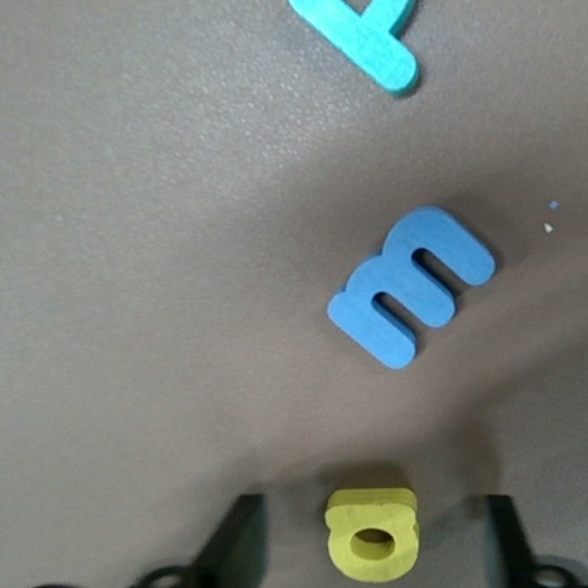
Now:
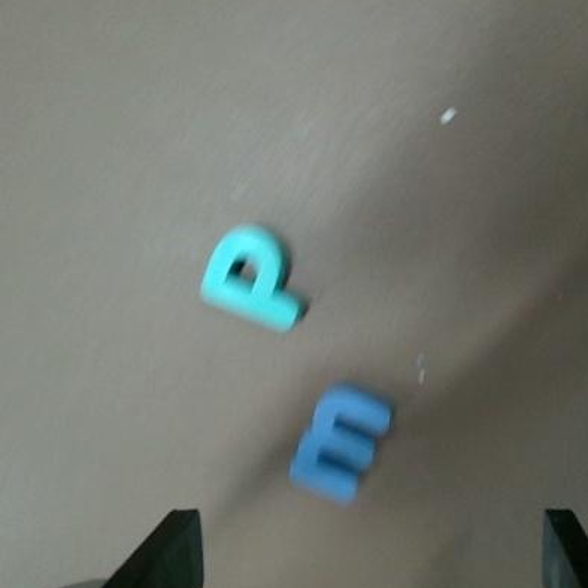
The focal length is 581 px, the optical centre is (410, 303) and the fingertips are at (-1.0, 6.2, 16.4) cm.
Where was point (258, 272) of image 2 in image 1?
out of view
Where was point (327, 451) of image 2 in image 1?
[388, 293]
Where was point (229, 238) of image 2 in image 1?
out of view
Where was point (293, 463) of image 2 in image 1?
[338, 294]
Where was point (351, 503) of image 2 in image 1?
[393, 373]
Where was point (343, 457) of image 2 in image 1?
[407, 309]
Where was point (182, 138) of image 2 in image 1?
out of view
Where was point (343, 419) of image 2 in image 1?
[425, 256]
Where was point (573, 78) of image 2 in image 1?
out of view
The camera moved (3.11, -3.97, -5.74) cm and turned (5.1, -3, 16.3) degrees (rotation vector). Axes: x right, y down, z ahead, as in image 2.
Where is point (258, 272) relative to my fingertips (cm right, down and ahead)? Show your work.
Match in image 1: out of view, so can't triangulate
Depth ≈ 17.9 cm
Right of the camera = (x − centre x) × depth / focal length = (258 − 410) × 17.9 / 581 = -4.7 cm
Down from the camera = (y − centre y) × depth / focal length = (272 − 303) × 17.9 / 581 = -1.0 cm
Offset = (right, down, depth) − fingertips = (-4.7, -1.0, 17.9) − (-1.0, 6.2, 16.4) = (-3.7, -7.2, 1.5) cm
Between the fingers? no
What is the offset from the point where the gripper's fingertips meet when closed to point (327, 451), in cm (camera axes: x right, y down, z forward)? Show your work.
Match in image 1: (388, 293)
Lens distortion: small
Without the rotation = (388, 293) rotated by (-5.1, 3, -16.3) degrees = (423, 346)
Shift in y = 346 − 451 = -105 px
Pixels from centre = 346 − 303 = 43 px
Depth = (focal length × move down − pixels from centre × move ahead) / shift = (581 × (-3.97) − 43 × (-5.74)) / (-105) = (-2306.57 − (-246.82)) / (-105) = -2059.75 / (-105) = 19.6 cm
Right of the camera = (x − centre x) × depth / focal length = (327 − 410) × 19.6 / 581 = -2.8 cm
Down from the camera = (y − centre y) × depth / focal length = (451 − 303) × 19.6 / 581 = 5.0 cm
Offset = (right, down, depth) − fingertips = (-2.8, 5.0, 19.6) − (-1.0, 6.2, 16.4) = (-1.8, -1.2, 3.2) cm
Between the fingers? no
